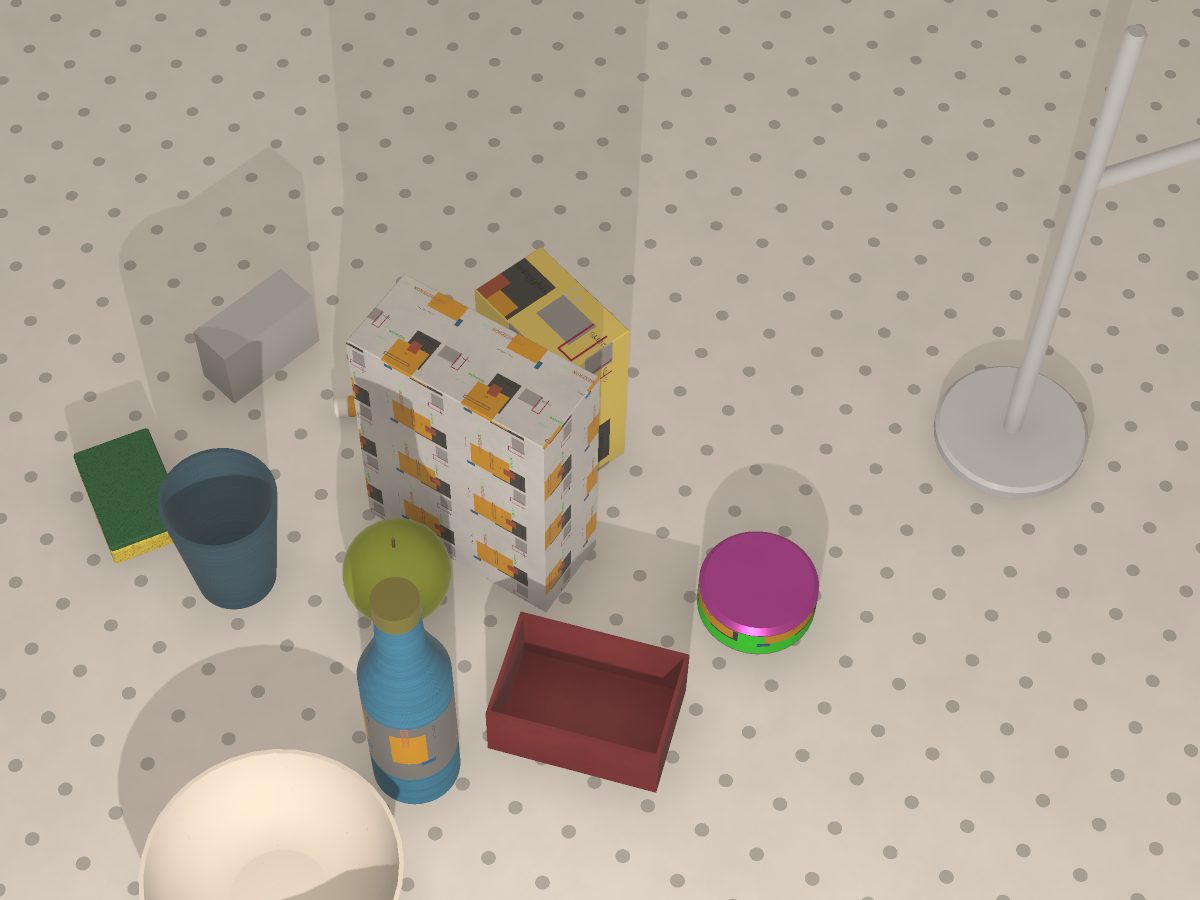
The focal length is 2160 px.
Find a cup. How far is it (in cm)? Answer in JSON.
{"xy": [221, 515], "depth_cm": 154.1}
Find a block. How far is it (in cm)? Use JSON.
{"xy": [257, 335], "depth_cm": 160.3}
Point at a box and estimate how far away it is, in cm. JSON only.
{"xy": [478, 439], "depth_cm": 140.4}
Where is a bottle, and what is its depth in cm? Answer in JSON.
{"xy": [407, 699], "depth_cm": 133.9}
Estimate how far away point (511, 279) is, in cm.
151.1
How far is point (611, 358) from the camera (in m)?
1.499
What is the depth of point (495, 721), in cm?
144.6
